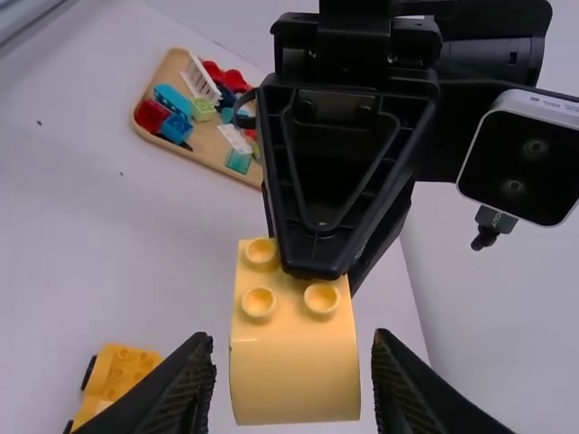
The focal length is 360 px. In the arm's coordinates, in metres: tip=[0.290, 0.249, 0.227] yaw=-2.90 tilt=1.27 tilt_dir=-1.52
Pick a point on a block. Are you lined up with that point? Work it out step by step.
Block: at (294, 381)
Where the gripper would land if lowered vertically: (293, 351)
Error right in the picture: about -0.002 m
Error up in the picture: about -0.009 m
Picture right, in the arm's axes = (cos(yaw), sin(yaw)) = (cos(-2.90), sin(-2.90)) = (-0.971, -0.239)
Picture up, in the arm's axes = (-sin(yaw), cos(yaw)) = (0.239, -0.971)
Move = error right * picture right + error up * picture up = -0.002 * (-0.971, -0.239) + (-0.009) * (0.239, -0.971) = (0.000, 0.009) m
Target = tip + move = (0.290, 0.249) + (0.000, 0.009) = (0.290, 0.258) m
Distance to move = sqrt(0.000^2 + 0.009^2) = 0.009 m
Lined up (within 0.02 m)? 0.009 < 0.02, so yes
